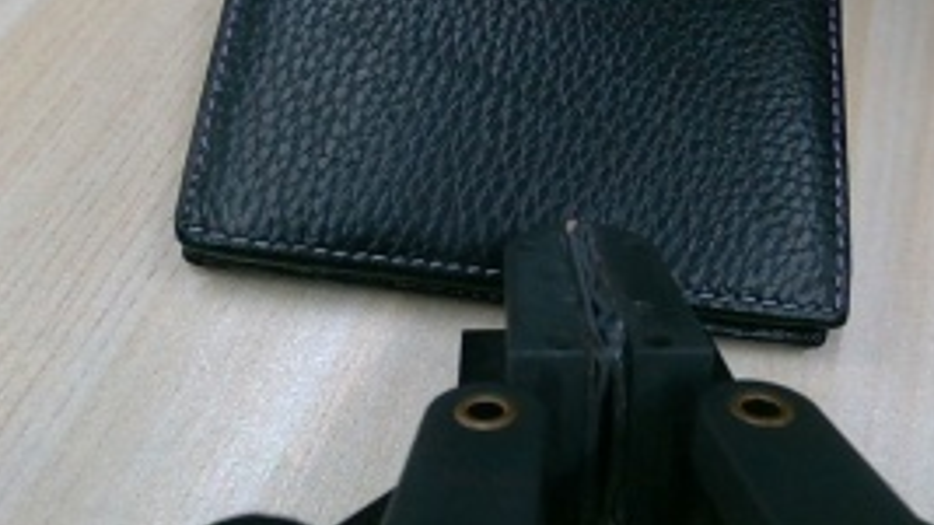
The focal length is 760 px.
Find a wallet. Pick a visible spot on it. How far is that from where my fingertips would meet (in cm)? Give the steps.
Where the fingertips would meet: at (578, 285), depth: about 11.4 cm
Wallet: at (526, 36), depth: about 12.7 cm
Forward = object depth - fingertip depth = 12.7 - 11.4 = 1.3 cm
Right of the fingertips: about -0.8 cm
Down from the fingertips: about -4.0 cm
Distance = sqrt(forward^2 + right^2 + down^2) = sqrt(1.3^2 + (-0.8)^2 + (-4.0)^2) = 4.3 cm
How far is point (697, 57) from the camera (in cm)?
12.7
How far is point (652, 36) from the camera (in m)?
0.128
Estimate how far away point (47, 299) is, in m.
0.112
